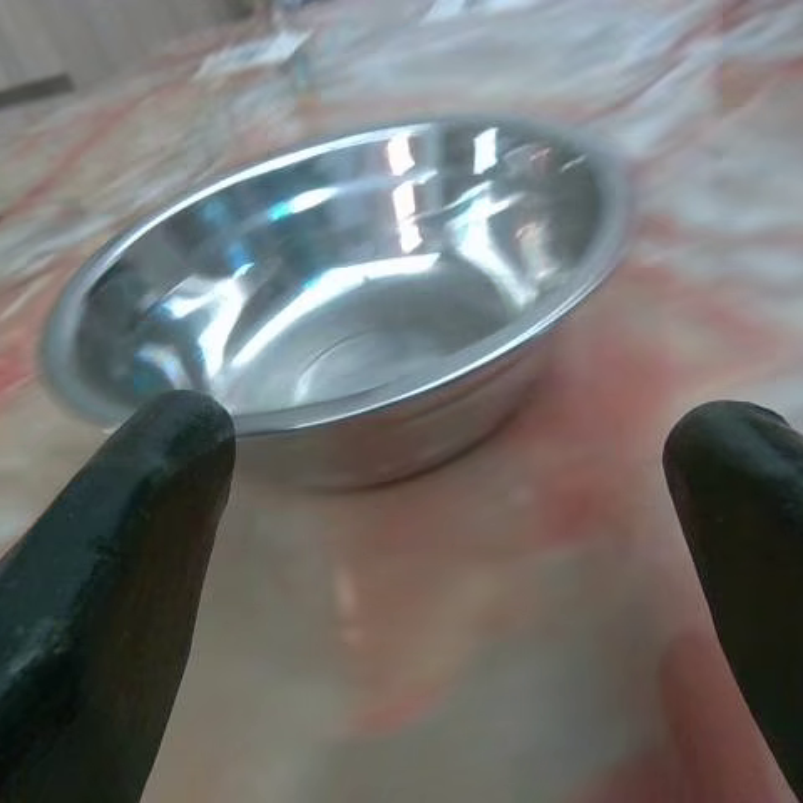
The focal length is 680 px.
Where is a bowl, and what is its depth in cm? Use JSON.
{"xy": [353, 283], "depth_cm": 19.5}
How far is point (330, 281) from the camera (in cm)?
19.7
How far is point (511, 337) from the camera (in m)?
0.130
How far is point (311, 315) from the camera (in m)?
0.194
